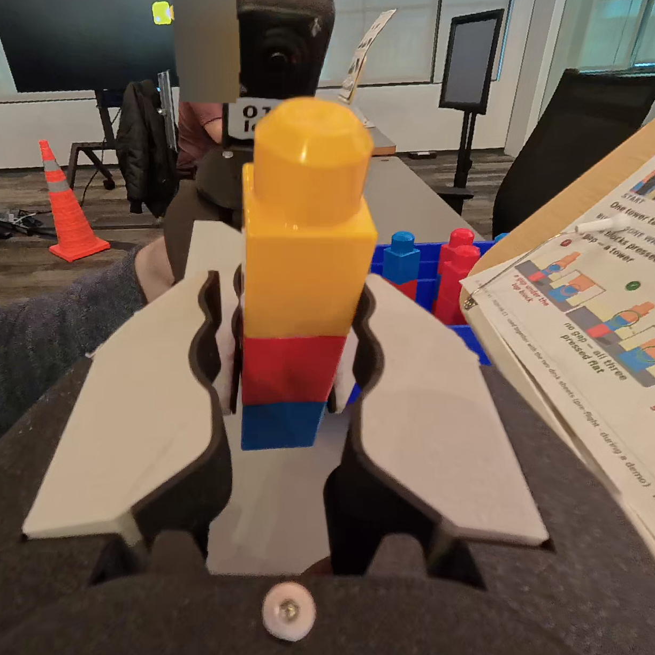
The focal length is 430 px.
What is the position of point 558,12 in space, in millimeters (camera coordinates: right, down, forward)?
(2145, -2977, 4200)

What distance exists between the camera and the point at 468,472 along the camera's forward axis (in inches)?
2.86

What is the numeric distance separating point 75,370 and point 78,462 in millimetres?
25

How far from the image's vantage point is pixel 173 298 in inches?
4.21

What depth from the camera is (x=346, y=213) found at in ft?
0.330

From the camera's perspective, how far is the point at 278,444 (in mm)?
176

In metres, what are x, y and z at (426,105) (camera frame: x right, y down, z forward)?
(1.073, -2.473, 4.836)

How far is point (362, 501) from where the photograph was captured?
7.5 cm

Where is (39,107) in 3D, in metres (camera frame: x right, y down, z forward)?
(-3.180, -2.431, 4.369)

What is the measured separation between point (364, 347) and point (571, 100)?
1.513 meters

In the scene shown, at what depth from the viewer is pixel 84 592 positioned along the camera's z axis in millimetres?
49

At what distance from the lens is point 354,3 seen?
4.331m

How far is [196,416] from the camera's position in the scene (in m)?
0.077

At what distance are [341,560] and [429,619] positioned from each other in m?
0.295

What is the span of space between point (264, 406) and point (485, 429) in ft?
0.293

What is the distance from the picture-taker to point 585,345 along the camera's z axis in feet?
0.733
